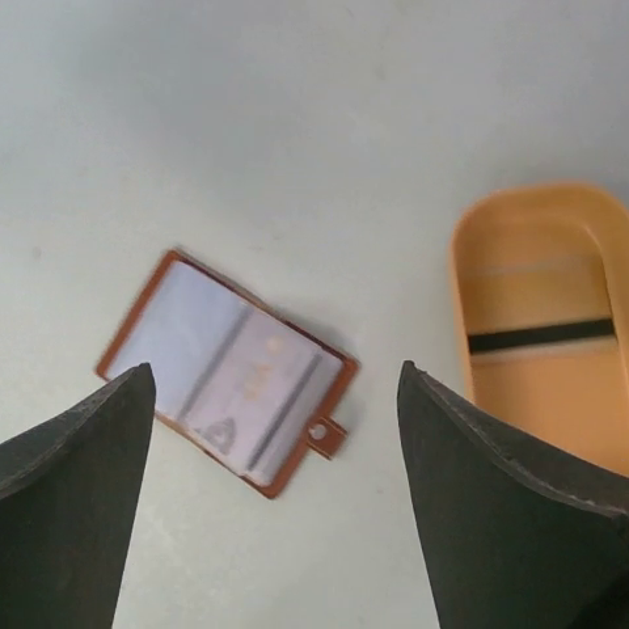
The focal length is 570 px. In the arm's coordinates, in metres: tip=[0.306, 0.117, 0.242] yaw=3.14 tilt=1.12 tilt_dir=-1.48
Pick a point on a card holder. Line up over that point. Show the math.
Card holder: pixel (253, 380)
Going straight down, the gripper lands at: (340, 415)
Error right in the picture: about -0.053 m
Error up in the picture: about 0.021 m
Picture right, in the arm's axes = (cos(yaw), sin(yaw)) = (cos(3.14), sin(3.14)) = (-1.000, 0.002)
Picture up, in the arm's axes = (-sin(yaw), cos(yaw)) = (-0.002, -1.000)
Move = error right * picture right + error up * picture up = -0.053 * (-1.000, 0.002) + 0.021 * (-0.002, -1.000) = (0.053, -0.021) m
New position = tip + move = (0.306, 0.117) + (0.053, -0.021) = (0.359, 0.096) m
Length of the move = sqrt(0.053^2 + (-0.021)^2) = 0.057 m
Lined up already (within 0.02 m)? 0.057 >= 0.02, so no
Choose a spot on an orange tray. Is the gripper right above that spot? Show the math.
Orange tray: pixel (562, 359)
Going straight down, the gripper lands at: (340, 415)
Error right in the picture: about 0.135 m
Error up in the picture: about 0.031 m
Picture right, in the arm's axes = (cos(yaw), sin(yaw)) = (cos(3.14), sin(3.14)) = (-1.000, 0.002)
Picture up, in the arm's axes = (-sin(yaw), cos(yaw)) = (-0.002, -1.000)
Move = error right * picture right + error up * picture up = 0.135 * (-1.000, 0.002) + 0.031 * (-0.002, -1.000) = (-0.135, -0.031) m
New position = tip + move = (0.306, 0.117) + (-0.135, -0.031) = (0.171, 0.086) m
Length of the move = sqrt((-0.135)^2 + (-0.031)^2) = 0.139 m
Lined up (within 0.02 m)? 0.139 >= 0.02, so no
